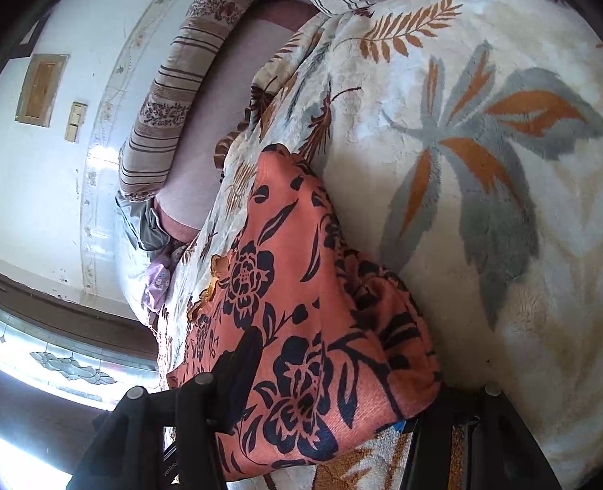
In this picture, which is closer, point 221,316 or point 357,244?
point 357,244

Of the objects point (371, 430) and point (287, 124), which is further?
point (287, 124)

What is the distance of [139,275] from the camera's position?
0.83 m

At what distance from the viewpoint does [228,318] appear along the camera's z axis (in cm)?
20.6

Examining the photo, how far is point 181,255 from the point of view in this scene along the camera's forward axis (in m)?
0.76

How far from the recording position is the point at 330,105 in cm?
22.8

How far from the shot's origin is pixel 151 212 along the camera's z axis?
2.359ft

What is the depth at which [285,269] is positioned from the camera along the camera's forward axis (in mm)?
158

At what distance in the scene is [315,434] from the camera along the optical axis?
0.239 feet

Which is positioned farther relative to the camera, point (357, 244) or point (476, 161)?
point (357, 244)

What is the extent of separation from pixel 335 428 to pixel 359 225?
4.49 inches

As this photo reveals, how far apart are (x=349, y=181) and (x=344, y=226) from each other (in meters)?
0.04

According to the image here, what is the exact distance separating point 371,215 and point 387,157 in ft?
0.14

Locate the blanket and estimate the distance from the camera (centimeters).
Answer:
(506, 264), 6.8 centimeters

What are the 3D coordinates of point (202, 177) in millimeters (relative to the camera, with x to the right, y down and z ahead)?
(-280, -194, 635)

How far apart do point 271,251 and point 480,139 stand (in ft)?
0.50

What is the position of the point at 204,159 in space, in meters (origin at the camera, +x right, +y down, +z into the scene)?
(-0.267, -0.239, 0.606)

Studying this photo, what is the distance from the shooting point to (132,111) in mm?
663
